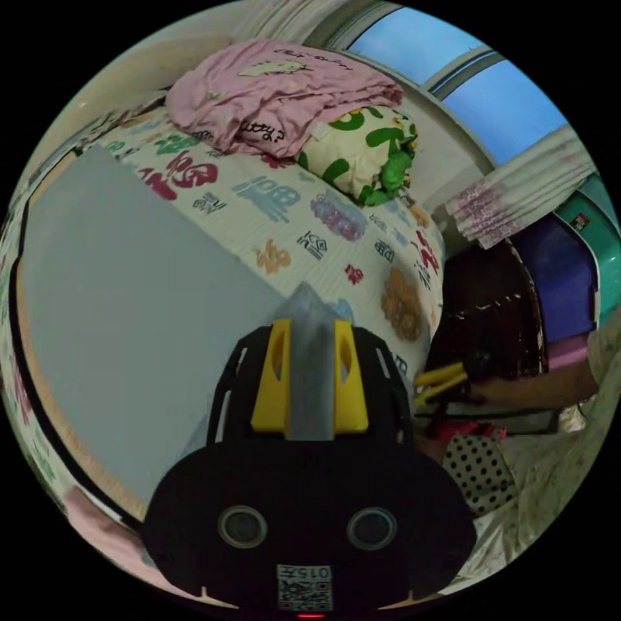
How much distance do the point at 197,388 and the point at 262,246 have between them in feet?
1.170

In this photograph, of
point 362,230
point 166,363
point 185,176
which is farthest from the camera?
point 362,230

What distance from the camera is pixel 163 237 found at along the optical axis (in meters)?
0.322

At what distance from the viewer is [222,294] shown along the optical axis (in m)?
0.355

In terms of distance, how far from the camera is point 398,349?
21.29 inches

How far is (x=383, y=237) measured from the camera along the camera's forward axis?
683 mm

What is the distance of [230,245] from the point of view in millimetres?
395

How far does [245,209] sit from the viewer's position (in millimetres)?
443

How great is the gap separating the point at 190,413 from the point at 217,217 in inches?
18.19

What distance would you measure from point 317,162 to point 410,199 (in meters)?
0.862

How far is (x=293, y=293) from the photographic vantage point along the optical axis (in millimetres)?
428

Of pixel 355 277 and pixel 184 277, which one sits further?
pixel 355 277

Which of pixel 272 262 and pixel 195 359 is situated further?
pixel 272 262

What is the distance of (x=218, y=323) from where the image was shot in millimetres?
335

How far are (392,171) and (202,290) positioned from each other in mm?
998

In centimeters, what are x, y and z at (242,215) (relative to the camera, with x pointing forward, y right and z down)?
(43.4, -19.2, -28.2)

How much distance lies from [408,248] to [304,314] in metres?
0.660

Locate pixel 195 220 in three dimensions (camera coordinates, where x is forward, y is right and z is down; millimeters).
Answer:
(368, -300, -249)

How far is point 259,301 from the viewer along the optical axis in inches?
15.16

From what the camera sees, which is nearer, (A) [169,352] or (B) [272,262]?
(A) [169,352]

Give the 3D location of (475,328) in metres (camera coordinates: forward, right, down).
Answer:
(0.696, 0.814, 0.055)

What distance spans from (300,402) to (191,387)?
22.2 centimetres

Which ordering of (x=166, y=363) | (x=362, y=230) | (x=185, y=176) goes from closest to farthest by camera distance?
(x=166, y=363)
(x=185, y=176)
(x=362, y=230)
